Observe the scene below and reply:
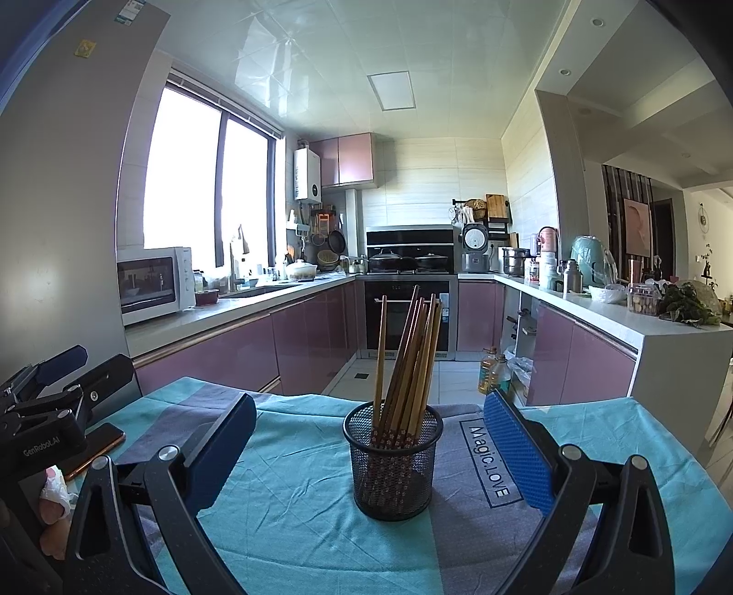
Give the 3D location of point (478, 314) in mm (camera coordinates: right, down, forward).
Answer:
(971, -20, 2352)

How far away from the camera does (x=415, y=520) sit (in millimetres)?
213

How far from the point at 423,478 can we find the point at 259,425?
256 millimetres

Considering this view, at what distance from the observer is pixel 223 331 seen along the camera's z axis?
89.3 centimetres

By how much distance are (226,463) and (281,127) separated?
2.847m

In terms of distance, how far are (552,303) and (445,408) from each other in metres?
0.925

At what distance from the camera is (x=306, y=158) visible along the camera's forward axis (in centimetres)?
234.5

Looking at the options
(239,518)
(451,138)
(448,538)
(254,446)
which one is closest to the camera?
(448,538)

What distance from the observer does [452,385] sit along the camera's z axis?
2047 mm

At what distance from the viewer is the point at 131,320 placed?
2.202ft

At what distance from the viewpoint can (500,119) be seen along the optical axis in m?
1.950

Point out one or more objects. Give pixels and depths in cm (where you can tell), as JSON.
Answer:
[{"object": "big window", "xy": [206, 183]}, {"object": "microwave", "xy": [154, 284], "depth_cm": 76.1}, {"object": "rice cooker", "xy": [475, 247], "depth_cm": 253.3}, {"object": "sink", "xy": [261, 289]}, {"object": "built-in oven", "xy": [395, 319], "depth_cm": 253.8}]

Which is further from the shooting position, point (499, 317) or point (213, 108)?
point (499, 317)

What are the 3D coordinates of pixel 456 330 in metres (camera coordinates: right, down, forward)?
(0.784, 0.123, 2.434)

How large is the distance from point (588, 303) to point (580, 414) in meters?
0.690

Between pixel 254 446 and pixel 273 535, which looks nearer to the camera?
pixel 273 535

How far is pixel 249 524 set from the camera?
20.0 cm

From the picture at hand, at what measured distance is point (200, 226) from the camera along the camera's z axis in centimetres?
153.3
